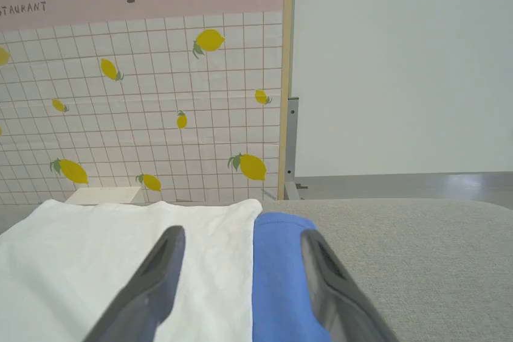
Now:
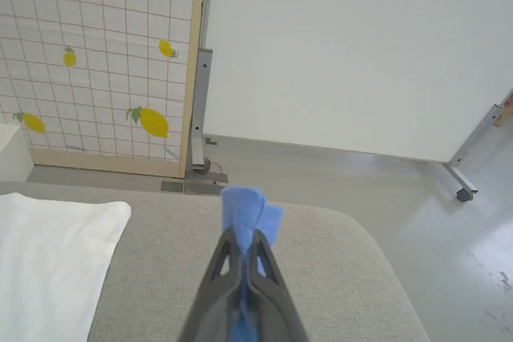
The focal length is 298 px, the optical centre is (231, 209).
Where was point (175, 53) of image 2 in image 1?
[269, 99]
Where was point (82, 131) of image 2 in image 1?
[190, 184]
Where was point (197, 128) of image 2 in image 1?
[290, 171]
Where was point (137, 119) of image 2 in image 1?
[237, 166]
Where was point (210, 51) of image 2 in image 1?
[296, 98]
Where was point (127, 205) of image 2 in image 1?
[258, 202]
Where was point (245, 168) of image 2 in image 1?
hidden
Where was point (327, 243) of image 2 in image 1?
[487, 224]
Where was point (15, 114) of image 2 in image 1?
[137, 177]
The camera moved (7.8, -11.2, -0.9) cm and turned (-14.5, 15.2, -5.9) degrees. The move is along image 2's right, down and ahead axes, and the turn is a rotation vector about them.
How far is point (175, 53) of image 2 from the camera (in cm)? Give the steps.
Same point in image 1: (269, 99)
Lens distortion: small
Corrected for the turn = (269, 99) rotated by (14.5, -15.2, 5.9) degrees = (206, 4)
Shift in y = 4 - 53 = -49 px
Pixels from centre = 4 - 209 = -205 px
Depth = (focal length * move down - pixels from centre * move ahead) / shift = (298 * (-11.2) - (-205) * (-0.9)) / (-49) = (-3337.6 - 184.5) / (-49) = -3522.1 / (-49) = 71.9 cm
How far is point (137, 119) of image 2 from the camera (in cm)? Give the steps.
Same point in image 1: (237, 166)
Lens distortion: small
Corrected for the turn = (237, 166) rotated by (14.5, -15.2, 5.9) degrees = (163, 78)
Shift in y = 78 - 119 = -41 px
Pixels from centre = 78 - 209 = -131 px
Depth = (focal length * move down - pixels from centre * move ahead) / shift = (298 * (-11.2) - (-131) * (-0.9)) / (-41) = (-3337.6 - 117.9) / (-41) = -3455.5 / (-41) = 84.3 cm
